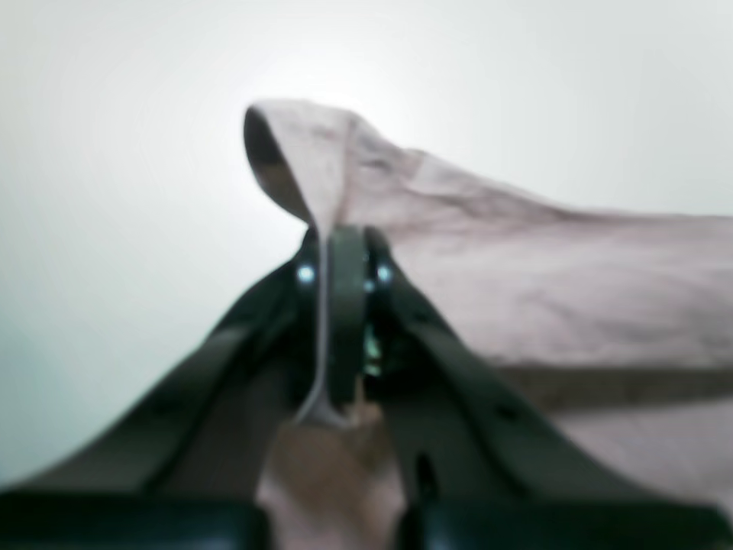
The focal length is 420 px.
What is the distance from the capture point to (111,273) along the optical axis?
0.194 m

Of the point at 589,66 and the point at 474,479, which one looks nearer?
the point at 474,479

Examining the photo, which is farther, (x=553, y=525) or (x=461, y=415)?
(x=461, y=415)

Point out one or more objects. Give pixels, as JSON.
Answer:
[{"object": "t-shirt", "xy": [602, 267]}]

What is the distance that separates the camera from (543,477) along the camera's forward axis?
5.3cm

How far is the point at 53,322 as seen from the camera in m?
0.189

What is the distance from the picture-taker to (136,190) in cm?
20.2

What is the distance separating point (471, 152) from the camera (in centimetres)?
21.2

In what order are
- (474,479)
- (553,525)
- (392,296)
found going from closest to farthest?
(553,525)
(474,479)
(392,296)

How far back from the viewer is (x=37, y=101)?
208 millimetres

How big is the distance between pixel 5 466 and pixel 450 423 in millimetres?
221

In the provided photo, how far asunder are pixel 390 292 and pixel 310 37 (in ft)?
0.607

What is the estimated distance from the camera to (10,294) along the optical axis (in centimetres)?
19.0

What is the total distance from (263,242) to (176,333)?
6.0cm

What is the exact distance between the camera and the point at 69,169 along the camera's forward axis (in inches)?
7.97

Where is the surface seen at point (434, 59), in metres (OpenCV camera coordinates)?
(0.035, -0.113, 0.221)

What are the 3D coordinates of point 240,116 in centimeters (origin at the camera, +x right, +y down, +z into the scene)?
(-6.5, -8.2, 21.1)

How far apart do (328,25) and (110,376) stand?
21.1 centimetres
